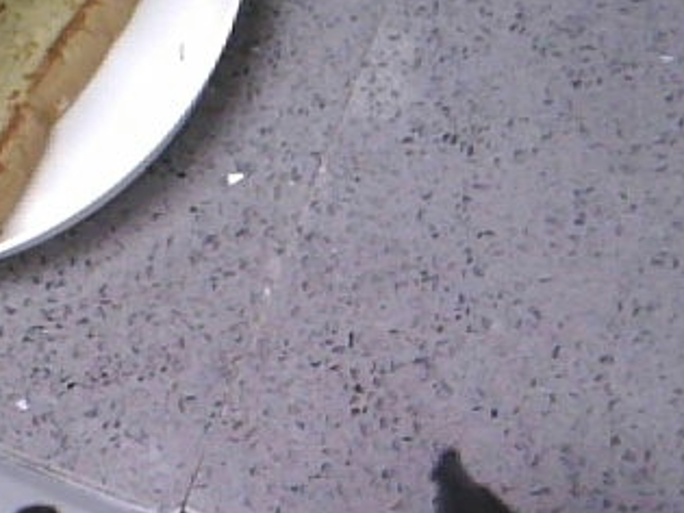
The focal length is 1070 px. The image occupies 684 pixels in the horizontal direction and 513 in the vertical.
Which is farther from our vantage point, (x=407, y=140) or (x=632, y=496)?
(x=407, y=140)

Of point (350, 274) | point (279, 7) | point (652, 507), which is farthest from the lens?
point (279, 7)

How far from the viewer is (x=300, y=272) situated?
270 mm

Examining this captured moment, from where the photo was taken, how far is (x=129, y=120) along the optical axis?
0.28 meters

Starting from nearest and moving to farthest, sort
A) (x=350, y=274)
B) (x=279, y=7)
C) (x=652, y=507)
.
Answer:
(x=652, y=507)
(x=350, y=274)
(x=279, y=7)

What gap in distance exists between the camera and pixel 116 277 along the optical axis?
0.893 feet

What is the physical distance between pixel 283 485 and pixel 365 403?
2.8 cm

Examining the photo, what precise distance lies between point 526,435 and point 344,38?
0.12 meters

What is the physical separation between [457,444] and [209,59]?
0.11 m

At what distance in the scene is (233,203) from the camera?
0.28 m

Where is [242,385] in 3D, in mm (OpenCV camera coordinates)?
(-24, 32, 261)

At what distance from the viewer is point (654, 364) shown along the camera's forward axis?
0.26 metres

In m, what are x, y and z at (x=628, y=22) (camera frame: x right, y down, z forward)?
(0.073, -0.060, 0.289)

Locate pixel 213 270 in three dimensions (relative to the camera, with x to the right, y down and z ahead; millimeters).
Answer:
(-33, 4, 271)

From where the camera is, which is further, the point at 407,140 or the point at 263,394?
the point at 407,140

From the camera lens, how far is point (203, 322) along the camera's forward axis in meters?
0.27

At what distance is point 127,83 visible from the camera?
285 mm

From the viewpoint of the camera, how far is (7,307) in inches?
10.67

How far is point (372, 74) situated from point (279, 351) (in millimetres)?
79

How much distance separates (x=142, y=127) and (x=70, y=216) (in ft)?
0.12

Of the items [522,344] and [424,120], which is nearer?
[522,344]

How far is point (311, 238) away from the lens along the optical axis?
0.27m

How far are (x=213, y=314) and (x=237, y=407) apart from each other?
0.082 ft
